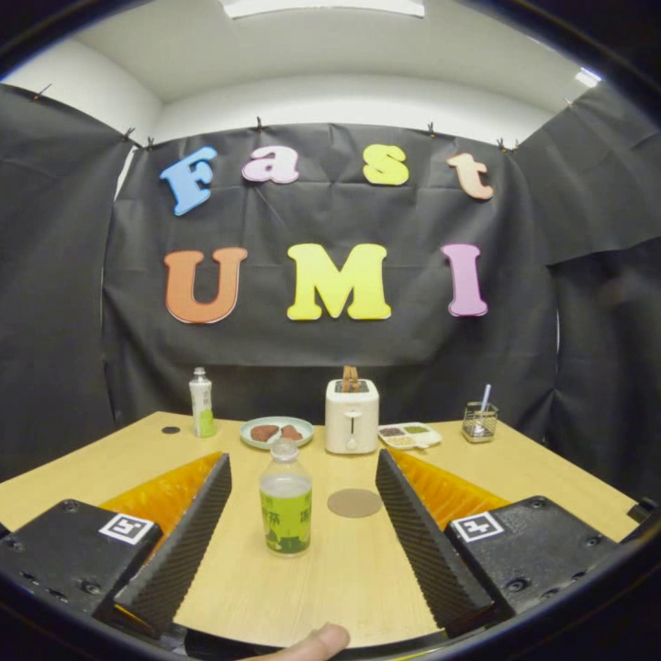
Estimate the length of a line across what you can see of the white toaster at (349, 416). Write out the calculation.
Real size ≈ 11.8 cm
Opposite edges: (325, 416), (378, 416)
Size in the image = 378 − 325 = 53 px
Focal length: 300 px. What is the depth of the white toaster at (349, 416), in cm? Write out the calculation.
Depth = focal length × real size ÷ size in the image = 300 × 11.8 ÷ 53 = 66.8 cm
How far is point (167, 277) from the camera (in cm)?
100.4
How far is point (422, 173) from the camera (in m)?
0.994
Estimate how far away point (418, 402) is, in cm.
92.9
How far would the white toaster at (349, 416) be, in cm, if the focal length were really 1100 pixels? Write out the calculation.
Depth = focal length × real size ÷ size in the image = 1100 × 11.8 ÷ 53 = 244.9 cm
